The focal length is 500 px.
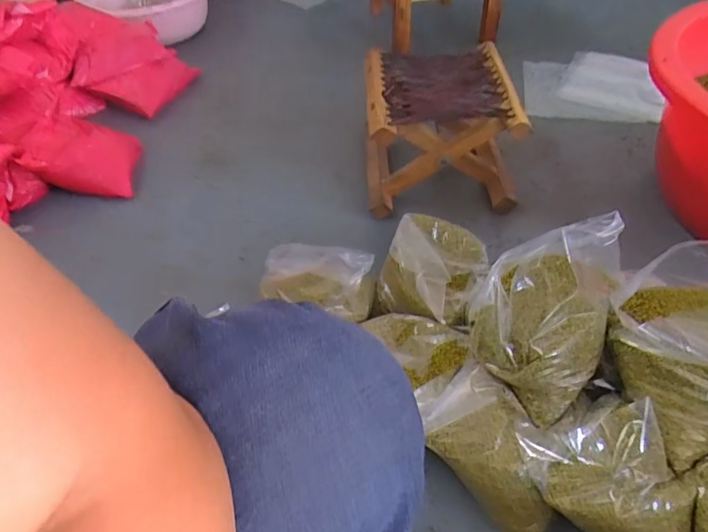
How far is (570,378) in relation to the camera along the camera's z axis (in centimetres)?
52.5

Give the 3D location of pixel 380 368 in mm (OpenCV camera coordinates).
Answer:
(12, 48, 231)

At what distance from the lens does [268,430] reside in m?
0.203

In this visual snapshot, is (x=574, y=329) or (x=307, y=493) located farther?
(x=574, y=329)

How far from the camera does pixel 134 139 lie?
104.5 centimetres

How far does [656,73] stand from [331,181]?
1.798 ft

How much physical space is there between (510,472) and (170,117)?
96.4cm

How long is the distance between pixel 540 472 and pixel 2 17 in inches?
52.37

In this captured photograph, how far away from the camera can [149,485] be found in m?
0.155

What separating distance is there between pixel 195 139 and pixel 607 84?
90.6 centimetres

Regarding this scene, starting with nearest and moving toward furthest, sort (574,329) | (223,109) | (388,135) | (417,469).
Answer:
(417,469) → (574,329) → (388,135) → (223,109)

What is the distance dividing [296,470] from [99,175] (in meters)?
0.936

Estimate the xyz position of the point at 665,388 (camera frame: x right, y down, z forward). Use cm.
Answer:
(31.9, 12.5, 50.7)

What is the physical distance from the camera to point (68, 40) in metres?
1.126

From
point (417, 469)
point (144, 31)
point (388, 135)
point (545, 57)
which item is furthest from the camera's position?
point (545, 57)

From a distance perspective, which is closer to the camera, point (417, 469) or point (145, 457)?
point (145, 457)

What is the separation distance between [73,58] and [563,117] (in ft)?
3.599

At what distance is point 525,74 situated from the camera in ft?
3.848

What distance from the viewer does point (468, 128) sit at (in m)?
0.806

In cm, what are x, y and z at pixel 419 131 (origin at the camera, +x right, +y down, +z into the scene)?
(10.8, -22.2, 81.9)

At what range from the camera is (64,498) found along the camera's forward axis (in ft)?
0.456

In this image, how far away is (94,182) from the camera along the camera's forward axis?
963mm

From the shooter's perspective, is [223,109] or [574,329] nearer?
[574,329]
